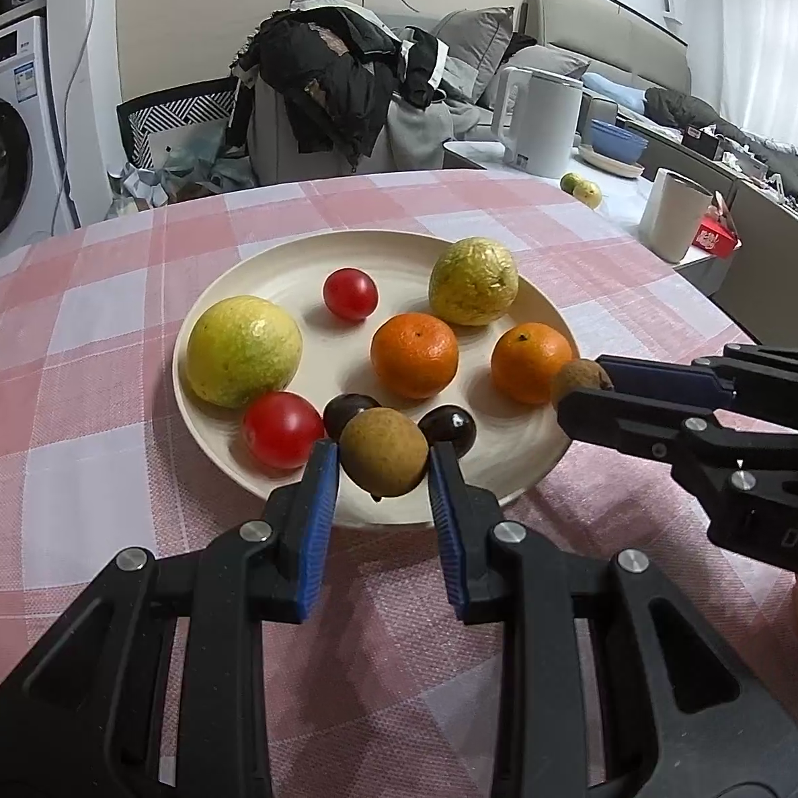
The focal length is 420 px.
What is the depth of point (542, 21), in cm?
150.7
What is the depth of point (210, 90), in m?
1.349
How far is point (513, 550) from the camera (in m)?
0.072
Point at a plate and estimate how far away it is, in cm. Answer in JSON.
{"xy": [519, 447], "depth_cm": 17.4}
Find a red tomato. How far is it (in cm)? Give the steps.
Pixel: (284, 426)
Opposite edges: (259, 460), (302, 397)
Span in the image = sqrt((302 - 259)**2 + (460 - 397)**2) = 76 px
Real span ~ 2.9 cm
Distance from the camera = focal length * real span / span in the image = 420 * 2.9 / 76 = 16.0 cm
